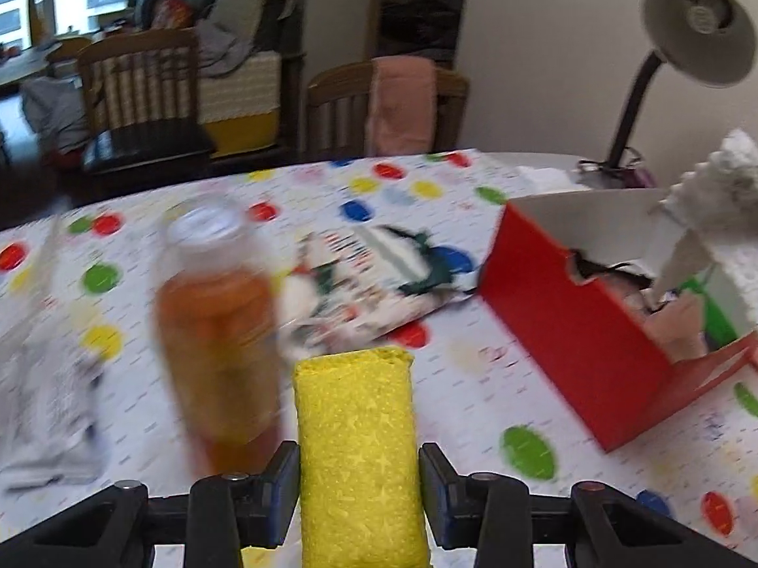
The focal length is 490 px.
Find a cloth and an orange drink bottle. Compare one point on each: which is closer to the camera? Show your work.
Cloth: at (757, 247), depth ≈ 17.4 cm
Orange drink bottle: at (221, 345), depth ≈ 20.9 cm
Comparison: 17.4 < 20.9
Answer: cloth
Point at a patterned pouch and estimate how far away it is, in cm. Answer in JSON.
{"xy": [378, 280], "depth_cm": 42.8}
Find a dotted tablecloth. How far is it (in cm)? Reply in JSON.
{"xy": [495, 358], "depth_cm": 40.4}
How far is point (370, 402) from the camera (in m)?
0.144
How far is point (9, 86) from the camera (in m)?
2.181
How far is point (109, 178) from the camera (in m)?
1.277
